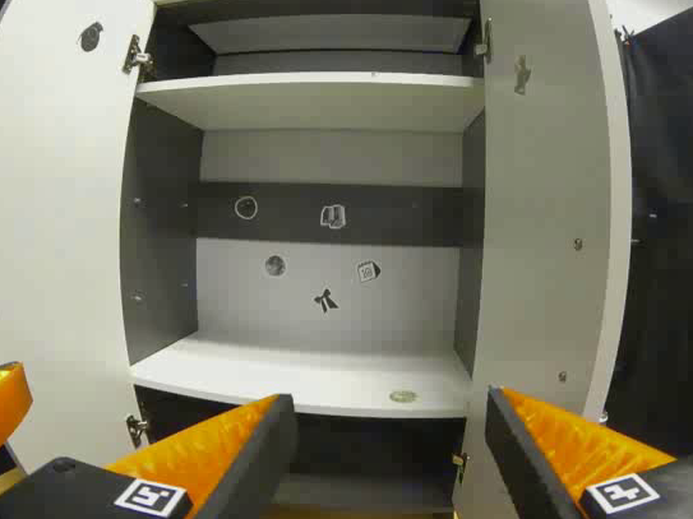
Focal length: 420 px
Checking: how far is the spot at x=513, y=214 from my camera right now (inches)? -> 13.7 inches.
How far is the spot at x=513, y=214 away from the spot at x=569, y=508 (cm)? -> 31.9 centimetres.
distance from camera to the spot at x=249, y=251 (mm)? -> 767 millimetres.
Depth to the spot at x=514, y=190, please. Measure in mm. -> 345 millimetres.
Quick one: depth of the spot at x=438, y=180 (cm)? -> 72.0 centimetres.
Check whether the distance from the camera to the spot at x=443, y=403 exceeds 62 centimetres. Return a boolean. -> False
